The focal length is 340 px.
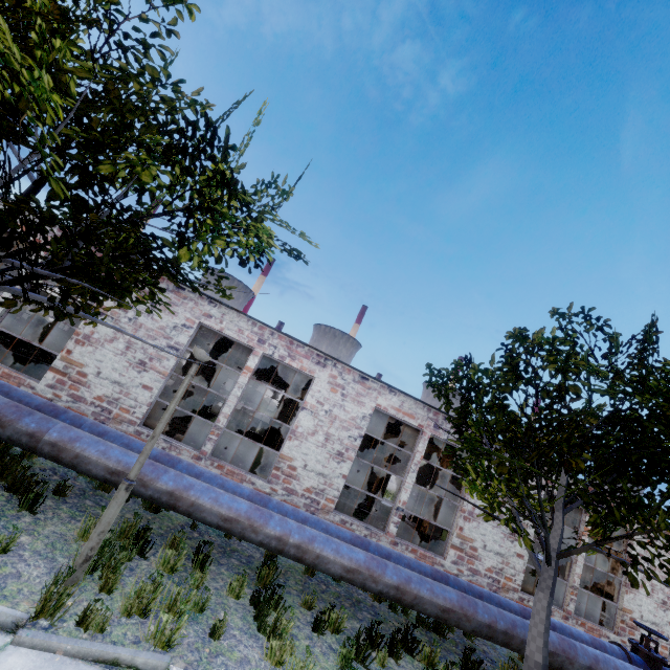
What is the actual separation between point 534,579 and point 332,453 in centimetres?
855

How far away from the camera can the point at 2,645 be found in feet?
10.4

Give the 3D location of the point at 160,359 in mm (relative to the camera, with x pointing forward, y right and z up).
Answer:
(9117, -4744, -670)

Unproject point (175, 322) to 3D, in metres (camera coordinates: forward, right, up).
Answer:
(9.38, -4.47, 0.34)

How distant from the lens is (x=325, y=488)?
9.41 meters

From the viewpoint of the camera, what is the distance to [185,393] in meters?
17.4

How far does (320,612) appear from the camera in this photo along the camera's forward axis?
5.63 meters

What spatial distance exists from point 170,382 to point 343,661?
29569mm

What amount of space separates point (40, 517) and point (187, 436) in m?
11.3

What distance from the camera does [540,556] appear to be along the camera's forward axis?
44969mm

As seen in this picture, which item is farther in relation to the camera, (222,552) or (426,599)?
(222,552)

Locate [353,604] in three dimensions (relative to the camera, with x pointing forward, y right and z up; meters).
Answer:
(7.18, 0.39, -5.78)

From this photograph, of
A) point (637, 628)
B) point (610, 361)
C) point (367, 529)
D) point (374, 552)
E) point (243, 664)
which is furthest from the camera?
point (637, 628)

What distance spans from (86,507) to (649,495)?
33.0ft

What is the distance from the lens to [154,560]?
217 inches

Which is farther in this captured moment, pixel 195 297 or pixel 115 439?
pixel 195 297

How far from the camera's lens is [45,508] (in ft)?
18.2

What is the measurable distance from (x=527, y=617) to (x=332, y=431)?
6121 mm

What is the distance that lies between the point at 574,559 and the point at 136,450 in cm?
1324

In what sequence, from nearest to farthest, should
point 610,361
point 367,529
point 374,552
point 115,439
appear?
point 610,361 → point 115,439 → point 374,552 → point 367,529

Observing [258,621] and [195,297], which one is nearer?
[258,621]

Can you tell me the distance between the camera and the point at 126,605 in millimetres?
4133

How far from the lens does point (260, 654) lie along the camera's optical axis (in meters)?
4.50
